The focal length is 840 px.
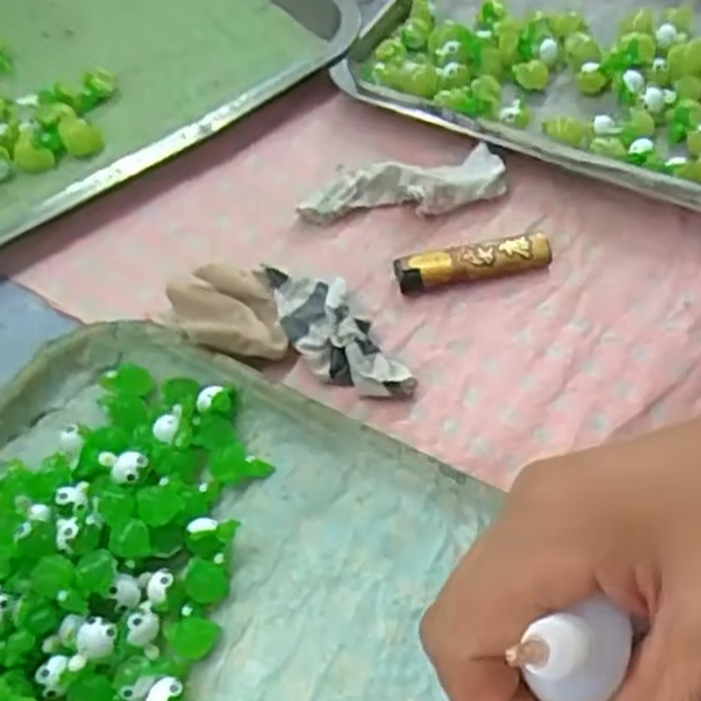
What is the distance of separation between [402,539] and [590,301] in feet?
0.52

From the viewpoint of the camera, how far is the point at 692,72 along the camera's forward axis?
1.572 ft

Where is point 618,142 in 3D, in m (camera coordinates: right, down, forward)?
(0.148, -0.114, 0.460)

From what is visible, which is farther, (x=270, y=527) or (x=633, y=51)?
(x=633, y=51)

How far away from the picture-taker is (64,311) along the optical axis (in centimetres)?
44.9

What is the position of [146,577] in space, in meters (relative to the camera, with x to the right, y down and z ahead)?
(-0.082, 0.093, 0.344)

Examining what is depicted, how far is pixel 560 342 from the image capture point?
405 millimetres

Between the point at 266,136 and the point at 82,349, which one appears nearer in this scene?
the point at 82,349

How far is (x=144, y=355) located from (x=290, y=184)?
0.444 feet

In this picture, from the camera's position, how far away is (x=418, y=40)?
52.7cm

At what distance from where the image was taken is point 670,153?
0.46 metres

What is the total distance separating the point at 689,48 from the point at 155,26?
33.0cm

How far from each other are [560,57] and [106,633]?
403 millimetres

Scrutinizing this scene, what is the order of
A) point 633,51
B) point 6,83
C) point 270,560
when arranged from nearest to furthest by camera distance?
point 270,560
point 633,51
point 6,83

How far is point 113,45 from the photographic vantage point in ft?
1.85

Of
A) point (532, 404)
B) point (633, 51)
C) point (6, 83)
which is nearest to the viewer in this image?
point (532, 404)

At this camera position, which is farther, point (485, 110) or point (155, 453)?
point (485, 110)

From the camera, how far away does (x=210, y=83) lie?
534mm

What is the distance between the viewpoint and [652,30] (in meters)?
0.50

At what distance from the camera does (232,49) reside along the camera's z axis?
0.55 metres

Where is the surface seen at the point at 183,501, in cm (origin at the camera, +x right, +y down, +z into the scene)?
(-6.8, 6.3, 35.1)

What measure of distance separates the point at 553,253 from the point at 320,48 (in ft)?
0.65

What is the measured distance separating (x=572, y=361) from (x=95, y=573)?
0.756ft
